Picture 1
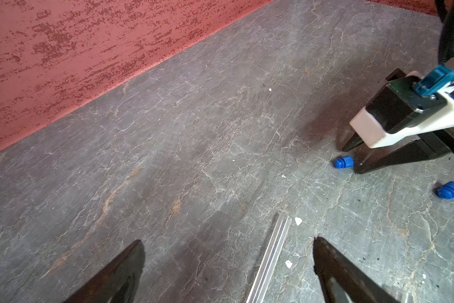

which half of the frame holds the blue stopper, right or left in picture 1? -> right
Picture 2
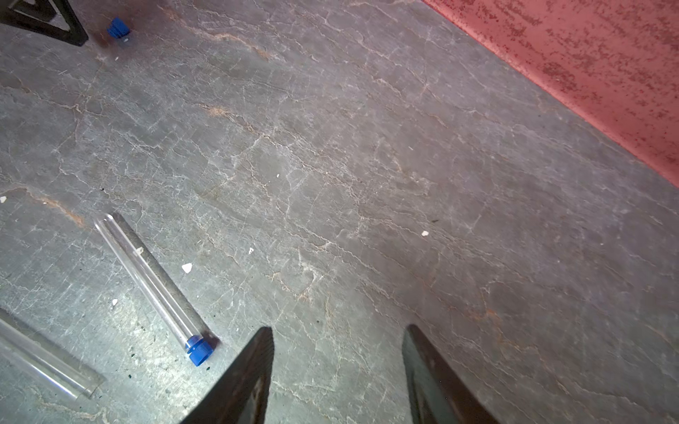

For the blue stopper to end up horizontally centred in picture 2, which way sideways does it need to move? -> right
